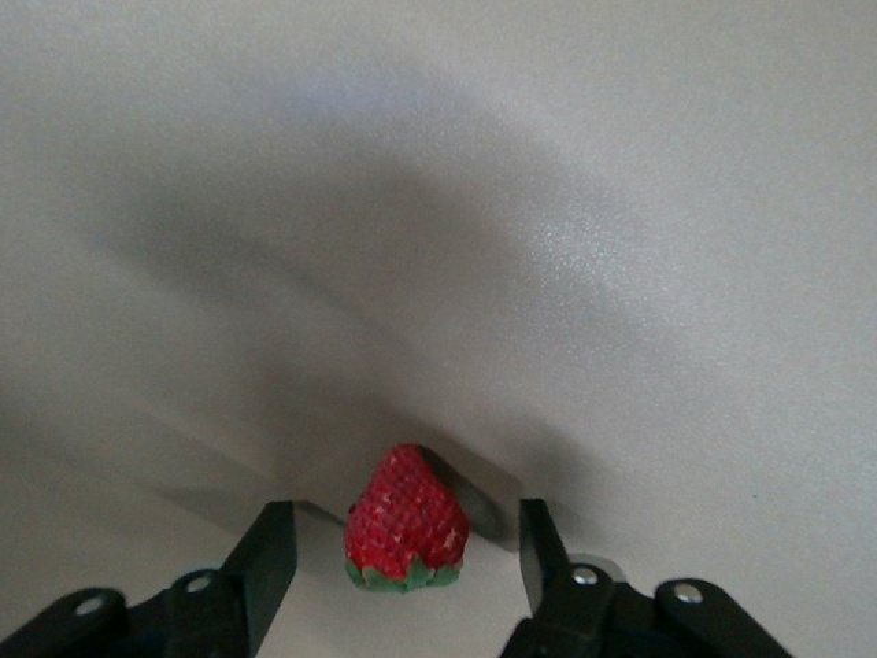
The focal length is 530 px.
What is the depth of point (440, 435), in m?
0.14
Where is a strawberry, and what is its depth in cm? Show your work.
Location: (406, 533)
Endpoints: (406, 444), (406, 591)
Apparent size = 591 - 444 = 147 px
True size ≈ 3.5 cm
Distance = focal length × true size / apparent size = 530 × 3.5 / 147 = 12.6 cm
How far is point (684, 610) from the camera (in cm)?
9.8
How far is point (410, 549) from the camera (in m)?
0.13
